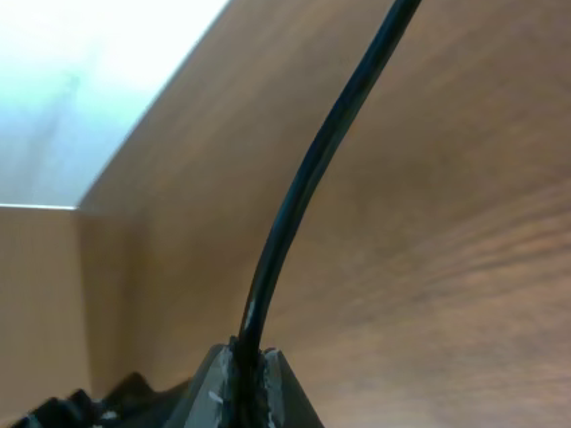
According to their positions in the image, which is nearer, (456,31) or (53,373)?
(456,31)

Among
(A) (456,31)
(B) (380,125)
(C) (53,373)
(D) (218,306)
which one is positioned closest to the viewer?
(A) (456,31)

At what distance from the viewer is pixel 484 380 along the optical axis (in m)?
0.297

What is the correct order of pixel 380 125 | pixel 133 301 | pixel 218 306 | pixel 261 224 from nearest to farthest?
1. pixel 380 125
2. pixel 261 224
3. pixel 218 306
4. pixel 133 301

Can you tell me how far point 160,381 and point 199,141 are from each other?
349mm

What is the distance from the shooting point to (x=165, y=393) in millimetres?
238

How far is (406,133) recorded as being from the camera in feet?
1.158

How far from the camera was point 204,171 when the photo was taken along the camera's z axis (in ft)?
1.874

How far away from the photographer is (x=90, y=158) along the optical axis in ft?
2.606

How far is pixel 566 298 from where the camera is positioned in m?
0.268

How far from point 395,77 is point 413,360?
0.734 feet

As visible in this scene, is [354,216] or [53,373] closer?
[354,216]

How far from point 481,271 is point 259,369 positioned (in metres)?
0.260

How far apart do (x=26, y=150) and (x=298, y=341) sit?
23.64 inches

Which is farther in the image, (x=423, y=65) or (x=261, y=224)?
(x=261, y=224)

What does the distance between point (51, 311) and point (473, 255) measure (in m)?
0.800

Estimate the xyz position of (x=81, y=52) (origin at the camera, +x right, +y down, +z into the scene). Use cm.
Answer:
(-27.4, -21.6, 55.8)

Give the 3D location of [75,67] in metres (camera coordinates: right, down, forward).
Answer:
(-0.292, -0.204, 0.580)

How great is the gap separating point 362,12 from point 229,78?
8.02 inches

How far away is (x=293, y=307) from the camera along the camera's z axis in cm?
43.2

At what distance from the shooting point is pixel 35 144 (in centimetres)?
70.9

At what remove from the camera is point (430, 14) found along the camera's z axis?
345 mm

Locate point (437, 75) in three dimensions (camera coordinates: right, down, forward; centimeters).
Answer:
(11.3, -10.4, 33.7)
